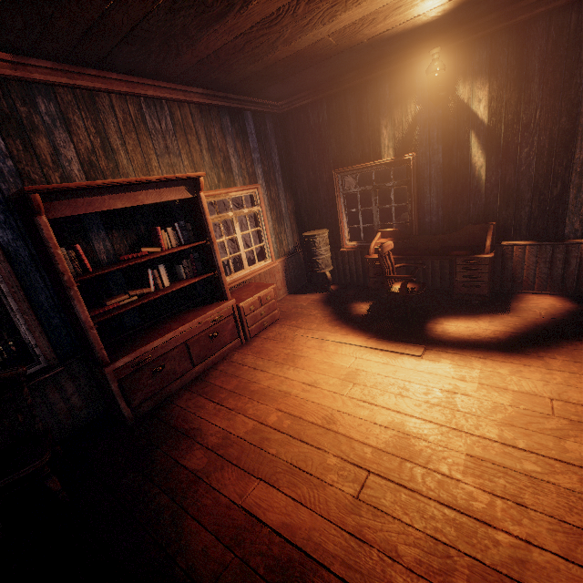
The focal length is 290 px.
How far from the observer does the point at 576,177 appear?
13.1 feet

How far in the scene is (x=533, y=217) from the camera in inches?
174

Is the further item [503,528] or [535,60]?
[535,60]

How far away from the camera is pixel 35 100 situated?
121 inches

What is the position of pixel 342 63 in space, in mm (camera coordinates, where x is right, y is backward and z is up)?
(792, -4566, 3575)

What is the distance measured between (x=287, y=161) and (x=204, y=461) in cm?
588

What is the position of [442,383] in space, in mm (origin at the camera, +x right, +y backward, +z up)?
(1646, -3182, -1009)

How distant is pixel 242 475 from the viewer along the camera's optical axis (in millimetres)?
2559

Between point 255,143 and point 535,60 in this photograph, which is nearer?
point 535,60

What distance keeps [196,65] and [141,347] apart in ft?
11.9

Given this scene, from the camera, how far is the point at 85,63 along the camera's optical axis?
324 cm

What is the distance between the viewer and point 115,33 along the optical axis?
282 cm

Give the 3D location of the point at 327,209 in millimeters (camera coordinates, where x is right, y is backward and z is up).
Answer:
(783, -6340, 1793)

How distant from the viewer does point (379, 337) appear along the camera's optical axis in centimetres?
430

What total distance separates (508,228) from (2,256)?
260 inches

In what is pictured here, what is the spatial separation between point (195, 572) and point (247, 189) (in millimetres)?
5180

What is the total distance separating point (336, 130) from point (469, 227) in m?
3.02

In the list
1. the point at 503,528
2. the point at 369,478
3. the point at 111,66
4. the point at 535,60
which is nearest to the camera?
the point at 503,528

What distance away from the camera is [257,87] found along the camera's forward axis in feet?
16.2

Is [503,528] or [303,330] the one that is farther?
[303,330]

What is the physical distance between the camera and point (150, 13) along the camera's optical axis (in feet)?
8.63

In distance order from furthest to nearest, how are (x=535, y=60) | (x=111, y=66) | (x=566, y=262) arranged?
(x=566, y=262) → (x=535, y=60) → (x=111, y=66)

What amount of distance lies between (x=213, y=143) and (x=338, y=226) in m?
2.94
